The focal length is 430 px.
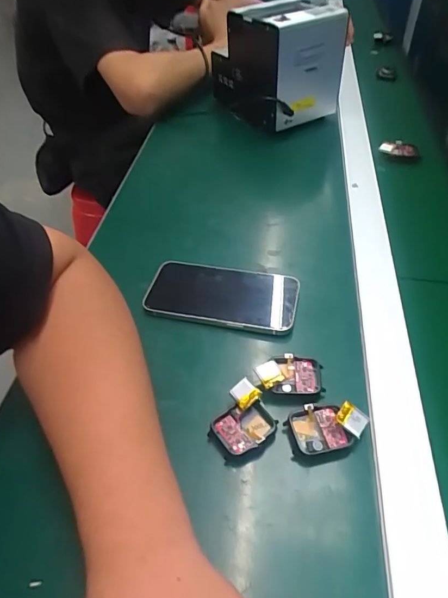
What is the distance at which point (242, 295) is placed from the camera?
410 millimetres

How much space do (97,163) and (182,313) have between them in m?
0.733

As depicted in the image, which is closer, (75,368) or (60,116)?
(75,368)

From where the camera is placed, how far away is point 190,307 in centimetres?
40.2

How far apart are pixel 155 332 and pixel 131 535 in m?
0.196

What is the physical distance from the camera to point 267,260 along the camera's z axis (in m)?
0.459

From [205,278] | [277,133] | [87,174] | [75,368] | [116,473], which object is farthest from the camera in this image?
[87,174]

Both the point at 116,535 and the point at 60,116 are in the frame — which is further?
the point at 60,116

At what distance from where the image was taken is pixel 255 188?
29.08 inches

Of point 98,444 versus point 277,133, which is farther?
point 277,133

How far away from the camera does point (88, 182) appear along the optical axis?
111.4 centimetres

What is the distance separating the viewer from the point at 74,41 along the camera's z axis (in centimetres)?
74.8

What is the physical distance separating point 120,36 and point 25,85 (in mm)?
414

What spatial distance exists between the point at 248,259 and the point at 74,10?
0.585 meters

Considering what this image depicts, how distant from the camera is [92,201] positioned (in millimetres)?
1171

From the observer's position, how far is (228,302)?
0.405m

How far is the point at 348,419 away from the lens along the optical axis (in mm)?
310

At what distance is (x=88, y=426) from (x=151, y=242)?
26.0 cm

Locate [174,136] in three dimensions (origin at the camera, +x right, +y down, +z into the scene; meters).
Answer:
(-0.083, -0.273, 0.720)

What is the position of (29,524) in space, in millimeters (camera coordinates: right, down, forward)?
(-128, 148, 282)

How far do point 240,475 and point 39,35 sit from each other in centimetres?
90.2

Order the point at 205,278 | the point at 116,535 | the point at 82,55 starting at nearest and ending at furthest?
the point at 116,535 < the point at 205,278 < the point at 82,55

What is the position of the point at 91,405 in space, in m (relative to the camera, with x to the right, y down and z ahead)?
(-0.087, 0.069, 0.279)
